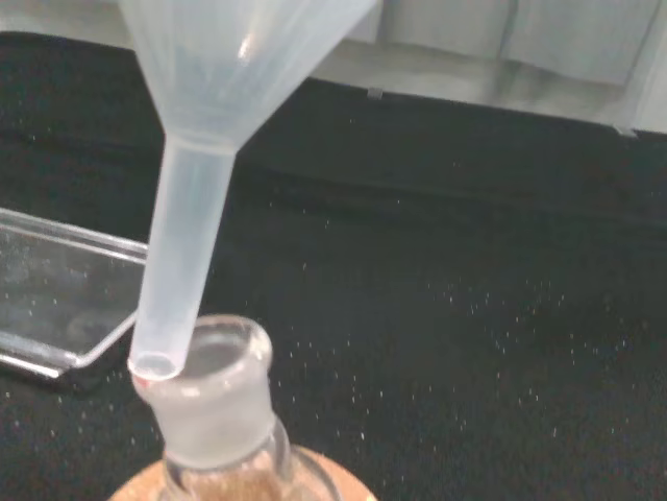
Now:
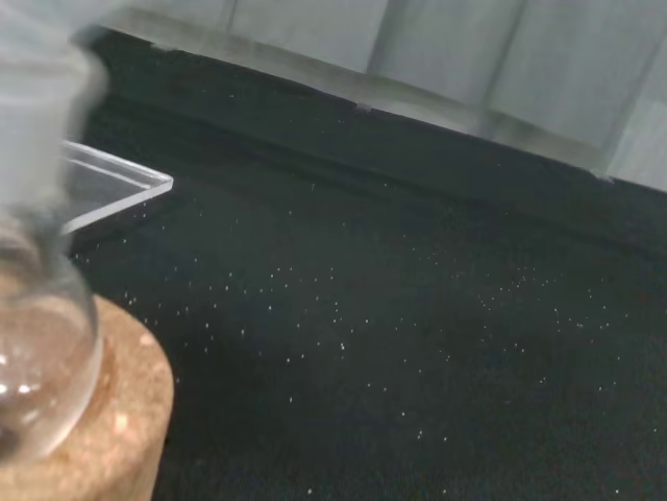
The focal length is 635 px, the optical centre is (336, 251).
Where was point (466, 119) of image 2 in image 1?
[482, 73]
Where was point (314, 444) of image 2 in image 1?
out of view
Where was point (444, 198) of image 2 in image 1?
[459, 205]
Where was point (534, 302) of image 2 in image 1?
[550, 328]
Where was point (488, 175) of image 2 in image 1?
[504, 161]
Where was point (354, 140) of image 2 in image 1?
[367, 143]
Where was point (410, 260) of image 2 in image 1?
[426, 299]
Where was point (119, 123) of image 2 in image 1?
[138, 180]
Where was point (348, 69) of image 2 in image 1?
[356, 39]
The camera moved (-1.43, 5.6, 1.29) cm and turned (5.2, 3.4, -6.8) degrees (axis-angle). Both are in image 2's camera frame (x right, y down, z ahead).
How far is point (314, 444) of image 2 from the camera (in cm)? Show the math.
Match in image 1: out of view, so can't triangulate
Estimated depth ≈ 17.3 cm
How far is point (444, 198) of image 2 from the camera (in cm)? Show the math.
Match in image 1: (459, 205)
Lens distortion: small
Without the rotation = (459, 205) rotated by (-5.2, -3.4, 6.8) degrees = (421, 275)
Disparity in y = 275 − 198 = 77 px
Pixels from centre = 275 − 251 = 24 px
Depth = (focal length × move down − pixels from centre × move ahead) / disparity = (635 × 5.6 − 24 × 1.29) / 77 = (3556 − 30.96) / 77 = 3525.04 / 77 = 45.8 cm
